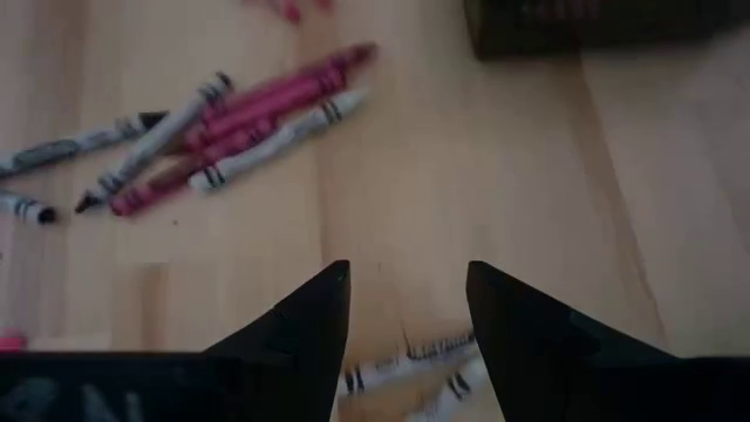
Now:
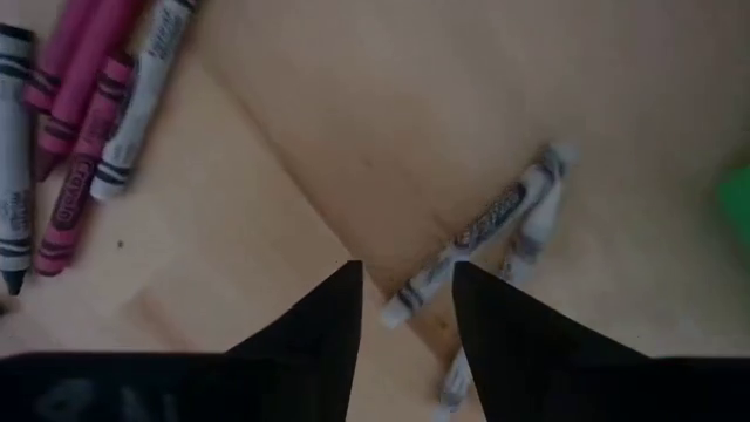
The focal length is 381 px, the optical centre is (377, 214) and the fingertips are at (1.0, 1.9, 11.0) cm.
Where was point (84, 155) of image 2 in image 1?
[205, 156]
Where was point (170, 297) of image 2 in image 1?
[177, 280]
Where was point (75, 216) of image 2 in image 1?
[167, 186]
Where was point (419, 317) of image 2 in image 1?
[351, 403]
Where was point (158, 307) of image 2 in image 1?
[163, 287]
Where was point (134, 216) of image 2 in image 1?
[202, 210]
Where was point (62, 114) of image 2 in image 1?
[214, 129]
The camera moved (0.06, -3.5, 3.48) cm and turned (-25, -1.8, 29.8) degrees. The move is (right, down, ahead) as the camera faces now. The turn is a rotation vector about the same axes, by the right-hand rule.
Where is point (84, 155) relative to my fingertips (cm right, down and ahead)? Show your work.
Match in image 1: (205, 156)
Lens distortion: small
Without the rotation = (205, 156) rotated by (25, 1.8, -29.8) degrees = (148, 82)
Disparity in y = 82 - 155 = -73 px
Pixels from centre = 82 - 214 = -132 px
Depth = (focal length · move down - pixels from centre · move ahead) / disparity = (381 · (-3.5) - (-132) · 3.48) / (-73) = (-1333.5 - (-459.36)) / (-73) = -874.14 / (-73) = 12.0 cm
Right of the camera ≈ -9.4 cm
Down from the camera ≈ -1.9 cm
Offset = (right, down, depth) - fingertips = (-9.4, -1.9, 12.0) - (1.0, 1.9, 11.0) = (-10.4, -3.8, 1.0) cm
If I closed now, would that point be between the fingertips? no
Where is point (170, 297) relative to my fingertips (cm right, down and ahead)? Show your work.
Match in image 1: (177, 280)
Lens distortion: small
Without the rotation = (177, 280) rotated by (25, 1.8, -29.8) degrees = (213, 204)
Disparity in y = 204 - 297 = -93 px
Pixels from centre = 204 - 214 = -10 px
Depth = (focal length · move down - pixels from centre · move ahead) / disparity = (381 · (-3.5) - (-10) · 3.48) / (-93) = (-1333.5 - (-34.8)) / (-93) = -1298.7 / (-93) = 14.0 cm
Right of the camera = (x - centre x) · depth / focal length = (170 - 377) · 14.0 / 381 = -7.6 cm
Down from the camera = (y - centre y) · depth / focal length = (297 - 214) · 14.0 / 381 = 3.0 cm
Offset = (right, down, depth) - fingertips = (-7.6, 3.0, 14.0) - (1.0, 1.9, 11.0) = (-8.6, 1.1, 3.0) cm
If I closed now, would that point be between the fingertips? no
